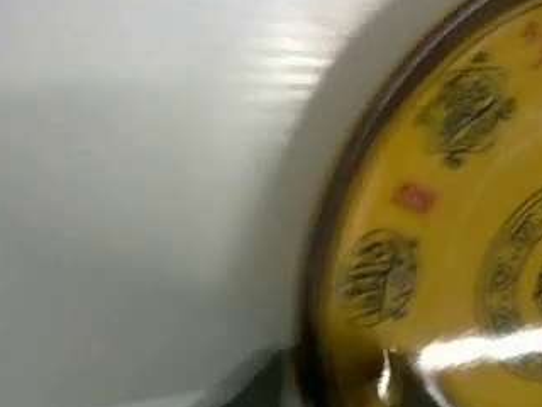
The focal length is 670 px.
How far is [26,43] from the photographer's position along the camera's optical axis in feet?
0.400

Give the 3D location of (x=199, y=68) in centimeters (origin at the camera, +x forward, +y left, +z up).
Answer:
(12.7, 1.2, 2.4)

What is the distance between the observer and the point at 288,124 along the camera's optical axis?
0.132 metres

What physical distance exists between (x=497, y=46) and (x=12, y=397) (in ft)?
0.383

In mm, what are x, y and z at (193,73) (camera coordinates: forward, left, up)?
(127, 13, 23)

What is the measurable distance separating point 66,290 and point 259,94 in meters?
0.053

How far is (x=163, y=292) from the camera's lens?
0.449ft

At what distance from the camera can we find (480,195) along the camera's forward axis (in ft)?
0.426

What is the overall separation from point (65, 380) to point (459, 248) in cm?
8.5

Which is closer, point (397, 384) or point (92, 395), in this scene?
point (397, 384)

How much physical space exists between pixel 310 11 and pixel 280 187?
3.4 cm

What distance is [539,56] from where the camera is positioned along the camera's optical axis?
0.408 ft

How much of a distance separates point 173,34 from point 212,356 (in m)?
0.065

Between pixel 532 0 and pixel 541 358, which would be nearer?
pixel 532 0

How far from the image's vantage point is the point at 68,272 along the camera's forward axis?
133 mm

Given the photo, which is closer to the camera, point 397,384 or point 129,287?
point 397,384

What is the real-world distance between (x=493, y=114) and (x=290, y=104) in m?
0.039

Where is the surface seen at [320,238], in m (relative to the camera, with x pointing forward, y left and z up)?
(0.129, -0.010, -0.007)

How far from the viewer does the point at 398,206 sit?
12.8cm

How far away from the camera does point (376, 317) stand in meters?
0.132

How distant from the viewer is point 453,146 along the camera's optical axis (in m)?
0.126
